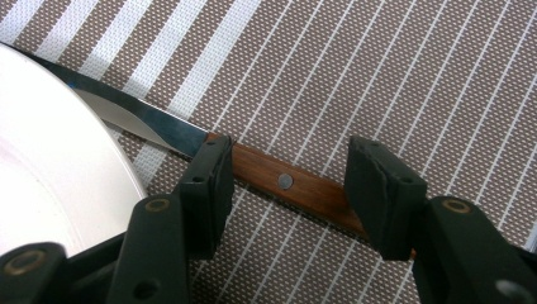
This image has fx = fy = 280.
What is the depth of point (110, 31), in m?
0.128
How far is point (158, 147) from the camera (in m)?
0.122
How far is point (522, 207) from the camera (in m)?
0.119
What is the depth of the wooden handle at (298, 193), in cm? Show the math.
Physical size: about 1.4 cm
Edge pixels: (294, 205), (308, 172)
Size in the image = sqrt((308 - 294)^2 + (205 - 172)^2) = 36 px
Depth = focal length * physical size / size in the image = 280 * 1.4 / 36 = 10.9 cm
